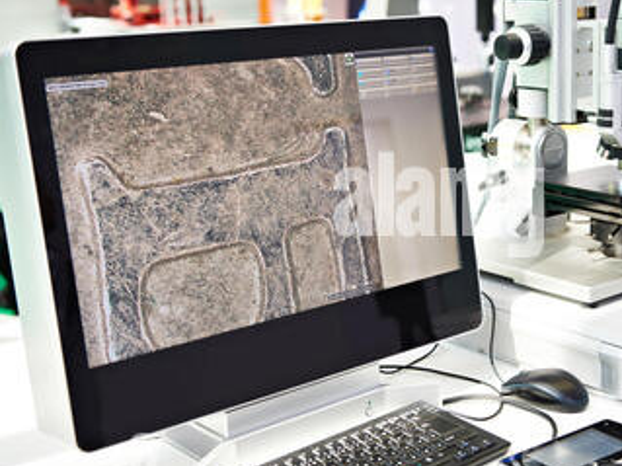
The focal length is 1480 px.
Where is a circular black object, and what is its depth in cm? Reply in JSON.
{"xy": [519, 45], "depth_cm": 165.1}
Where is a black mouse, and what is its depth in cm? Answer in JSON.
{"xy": [548, 390], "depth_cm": 148.8}
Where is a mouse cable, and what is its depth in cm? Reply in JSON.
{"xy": [502, 404], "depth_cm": 150.8}
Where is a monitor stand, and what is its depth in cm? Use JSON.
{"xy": [264, 433], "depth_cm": 141.0}
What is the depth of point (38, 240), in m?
1.263
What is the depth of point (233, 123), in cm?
137.1
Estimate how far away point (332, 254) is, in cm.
143.2
